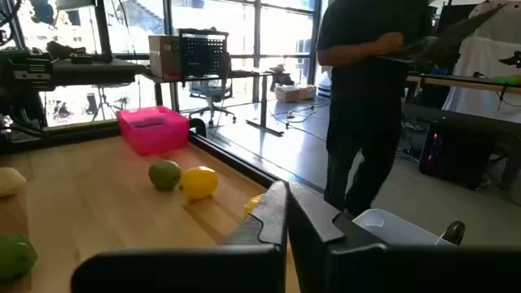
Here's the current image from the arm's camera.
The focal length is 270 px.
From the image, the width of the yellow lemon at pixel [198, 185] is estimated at 0.056 m.
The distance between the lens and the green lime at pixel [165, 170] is 0.436 m.
